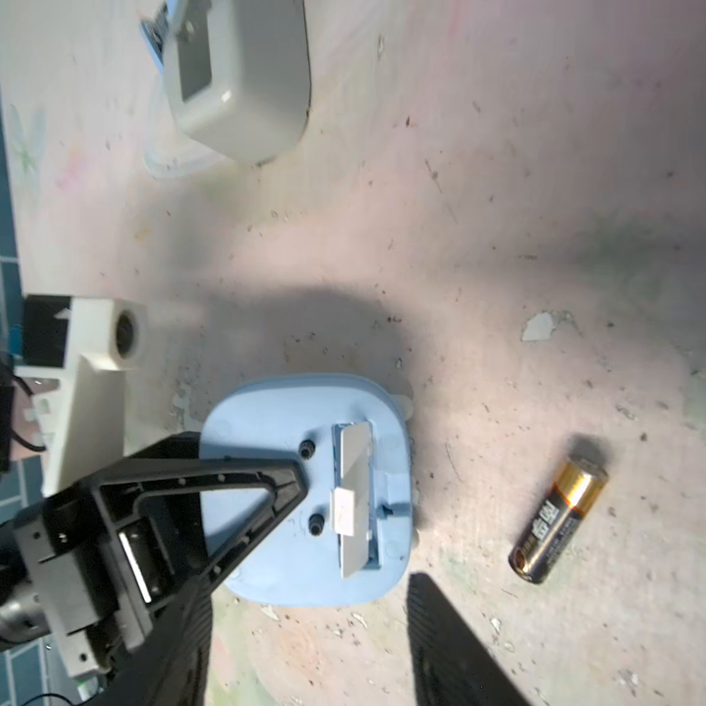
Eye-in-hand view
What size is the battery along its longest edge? 5.0 cm
